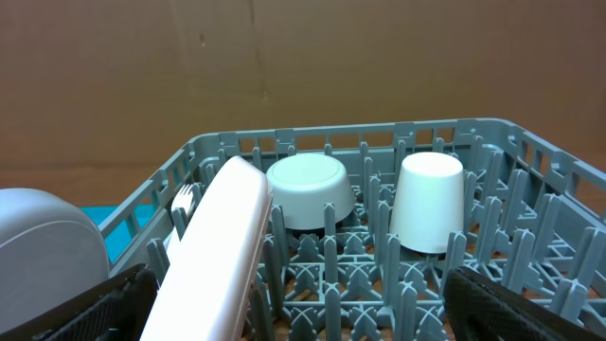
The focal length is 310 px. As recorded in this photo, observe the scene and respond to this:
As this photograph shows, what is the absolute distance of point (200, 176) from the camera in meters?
0.495

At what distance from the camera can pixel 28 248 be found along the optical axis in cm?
14.8

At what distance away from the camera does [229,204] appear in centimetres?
11.5

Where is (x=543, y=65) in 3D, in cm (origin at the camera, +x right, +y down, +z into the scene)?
(42.7, -18.1, 53.3)

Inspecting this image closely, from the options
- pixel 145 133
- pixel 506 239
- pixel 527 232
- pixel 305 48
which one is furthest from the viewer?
pixel 145 133

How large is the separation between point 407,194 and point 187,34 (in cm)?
49.1

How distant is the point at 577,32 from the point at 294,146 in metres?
0.510

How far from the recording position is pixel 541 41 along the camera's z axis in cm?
51.9

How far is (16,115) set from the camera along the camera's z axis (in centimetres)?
66.5

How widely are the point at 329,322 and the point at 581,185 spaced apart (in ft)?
1.583

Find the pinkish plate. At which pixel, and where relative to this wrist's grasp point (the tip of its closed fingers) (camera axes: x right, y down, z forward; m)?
[213,251], offset (-0.027, -0.009, 0.002)

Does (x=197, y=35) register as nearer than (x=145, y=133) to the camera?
Yes

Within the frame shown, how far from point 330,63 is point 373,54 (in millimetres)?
77

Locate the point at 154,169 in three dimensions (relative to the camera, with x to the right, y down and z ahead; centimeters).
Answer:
(-31.4, 0.0, 66.2)

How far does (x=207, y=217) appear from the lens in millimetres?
107

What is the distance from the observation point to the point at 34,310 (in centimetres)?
15.5

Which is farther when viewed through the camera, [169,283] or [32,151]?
[32,151]

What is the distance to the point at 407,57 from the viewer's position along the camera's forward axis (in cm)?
54.7
